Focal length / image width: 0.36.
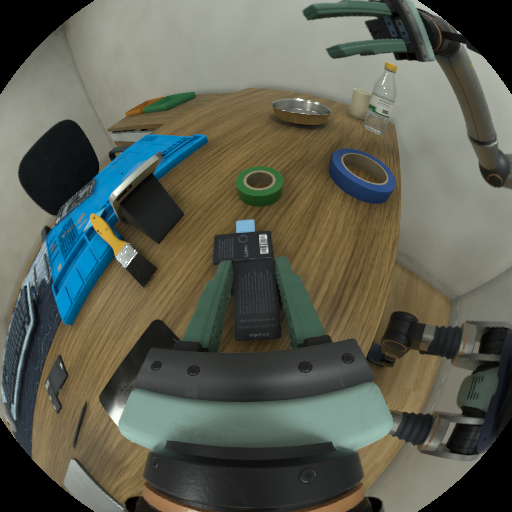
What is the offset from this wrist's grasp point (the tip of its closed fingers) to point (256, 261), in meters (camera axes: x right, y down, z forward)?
(0.002, -0.005, 0.005)

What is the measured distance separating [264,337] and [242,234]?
103 millimetres

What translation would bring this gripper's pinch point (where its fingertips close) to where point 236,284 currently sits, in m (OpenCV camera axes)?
(-0.016, 0.016, -0.005)

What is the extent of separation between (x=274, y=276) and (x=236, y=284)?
0.04 m

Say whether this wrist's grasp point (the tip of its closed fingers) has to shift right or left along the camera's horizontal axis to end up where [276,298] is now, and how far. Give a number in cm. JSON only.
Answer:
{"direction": "right", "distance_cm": 2.0}

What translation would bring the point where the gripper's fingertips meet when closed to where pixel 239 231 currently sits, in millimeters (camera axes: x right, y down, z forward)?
(-16, -36, 27)

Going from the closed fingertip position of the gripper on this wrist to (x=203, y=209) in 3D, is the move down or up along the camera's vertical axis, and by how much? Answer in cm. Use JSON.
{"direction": "up", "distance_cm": 7.1}

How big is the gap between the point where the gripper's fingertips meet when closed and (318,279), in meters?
0.07

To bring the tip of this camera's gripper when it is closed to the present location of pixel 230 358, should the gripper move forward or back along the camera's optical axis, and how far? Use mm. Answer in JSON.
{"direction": "back", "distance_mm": 112}

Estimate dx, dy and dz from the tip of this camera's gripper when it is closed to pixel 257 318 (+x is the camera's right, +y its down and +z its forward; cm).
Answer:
(0.3, 4.3, -2.0)

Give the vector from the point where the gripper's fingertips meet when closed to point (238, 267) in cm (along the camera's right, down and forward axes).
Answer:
(-1.5, 0.1, 0.3)

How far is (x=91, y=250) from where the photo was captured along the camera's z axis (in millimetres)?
194

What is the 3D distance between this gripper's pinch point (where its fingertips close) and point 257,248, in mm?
21

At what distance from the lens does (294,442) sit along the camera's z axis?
0.03 metres

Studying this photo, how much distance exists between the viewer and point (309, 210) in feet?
0.71

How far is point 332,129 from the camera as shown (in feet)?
1.10

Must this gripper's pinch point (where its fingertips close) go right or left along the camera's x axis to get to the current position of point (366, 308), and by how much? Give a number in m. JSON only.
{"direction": "right", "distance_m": 0.115}

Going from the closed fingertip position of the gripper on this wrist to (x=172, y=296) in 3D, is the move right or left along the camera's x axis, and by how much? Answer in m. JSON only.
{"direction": "left", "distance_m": 0.086}

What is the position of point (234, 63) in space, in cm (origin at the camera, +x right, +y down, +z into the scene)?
(-10.2, -91.3, 51.2)

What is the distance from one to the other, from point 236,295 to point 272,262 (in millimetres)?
46
